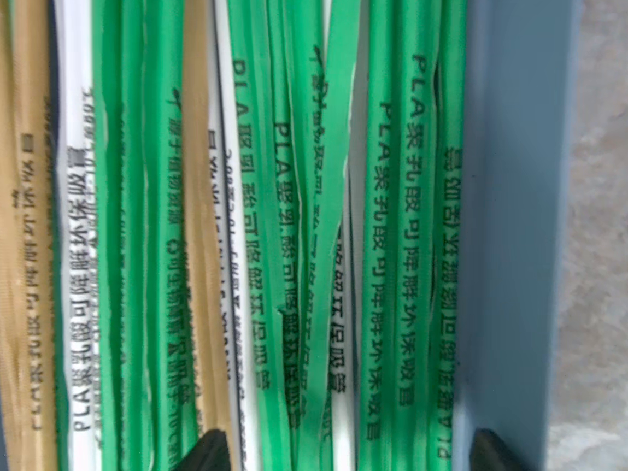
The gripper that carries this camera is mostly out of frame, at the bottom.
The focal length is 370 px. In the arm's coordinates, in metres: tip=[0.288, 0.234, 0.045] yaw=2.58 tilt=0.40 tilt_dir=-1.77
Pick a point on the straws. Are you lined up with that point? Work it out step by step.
Straws: pixel (287, 197)
Spot straight below the gripper: (375, 414)
Error right in the picture: about -0.026 m
Error up in the picture: about 0.060 m
Picture right, in the arm's axes = (cos(yaw), sin(yaw)) = (cos(2.58), sin(2.58)) = (-0.846, 0.533)
Picture up, in the arm's axes = (-sin(yaw), cos(yaw)) = (-0.533, -0.846)
Move = error right * picture right + error up * picture up = -0.026 * (-0.846, 0.533) + 0.060 * (-0.533, -0.846) = (-0.010, -0.065) m
Goal = tip + move = (0.288, 0.234) + (-0.010, -0.065) = (0.278, 0.169) m
Distance to move = sqrt((-0.010)^2 + (-0.065)^2) = 0.066 m
Lined up (within 0.02 m)? 0.066 >= 0.02, so no
